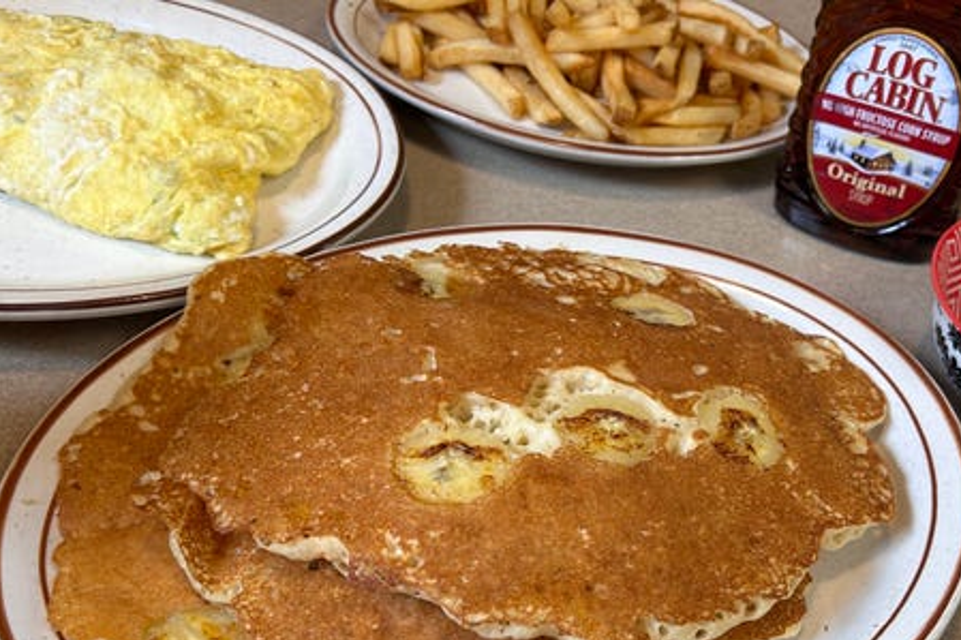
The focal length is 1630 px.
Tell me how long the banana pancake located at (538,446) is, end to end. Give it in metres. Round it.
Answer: Somewhere around 0.20 m.
